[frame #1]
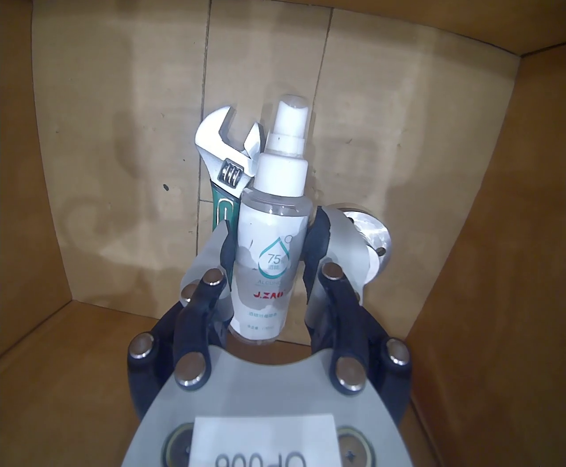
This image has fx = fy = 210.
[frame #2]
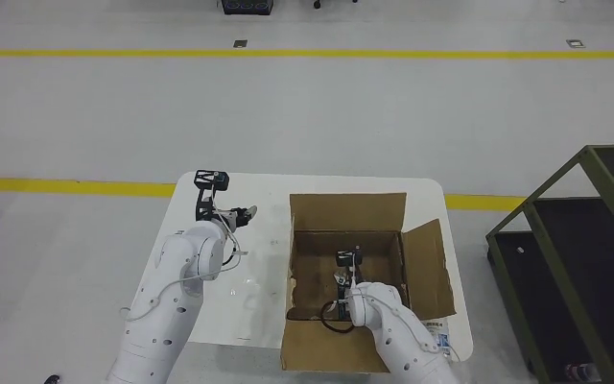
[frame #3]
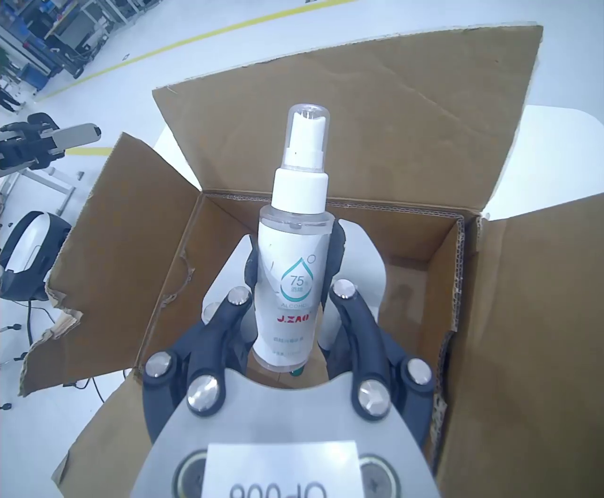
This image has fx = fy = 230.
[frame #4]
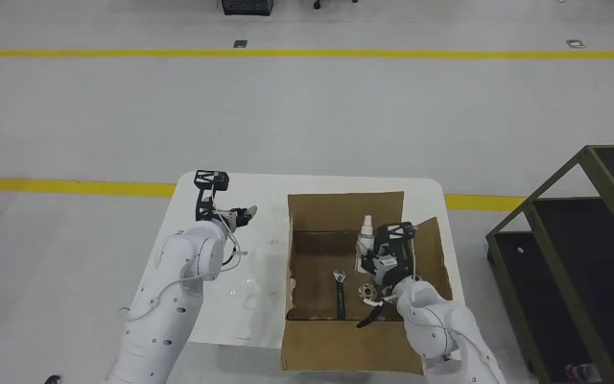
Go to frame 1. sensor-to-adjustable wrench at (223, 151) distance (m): 0.120
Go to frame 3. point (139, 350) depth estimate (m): 0.246
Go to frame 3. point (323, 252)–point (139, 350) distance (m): 0.256
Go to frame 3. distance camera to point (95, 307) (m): 0.200
